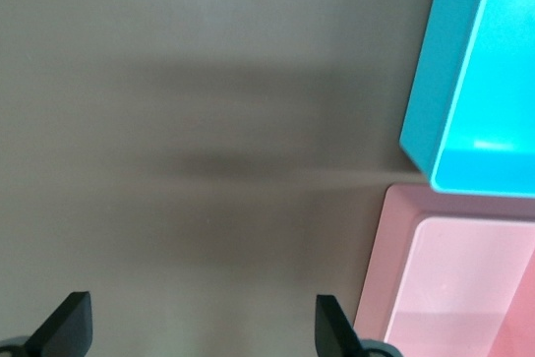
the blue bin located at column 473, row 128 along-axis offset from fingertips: 11.4 in
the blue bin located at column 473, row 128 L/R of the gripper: right
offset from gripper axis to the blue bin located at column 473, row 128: 11.7 in right, 2.7 in up
